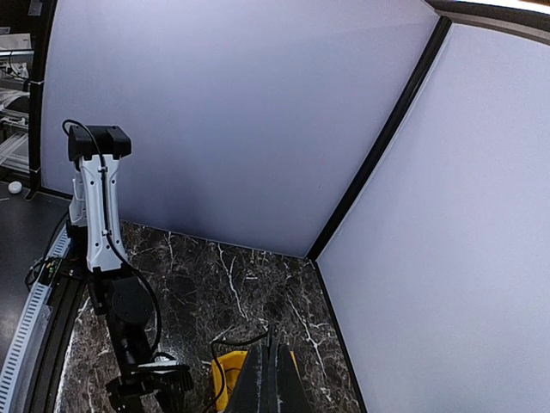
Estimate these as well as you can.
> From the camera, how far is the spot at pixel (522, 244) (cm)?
40.4 cm
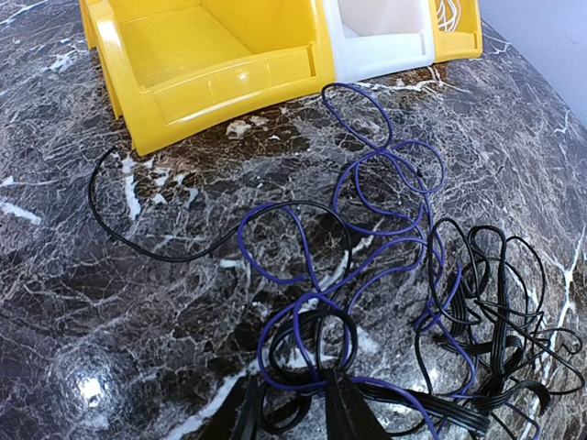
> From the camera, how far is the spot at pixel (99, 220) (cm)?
12.6 cm
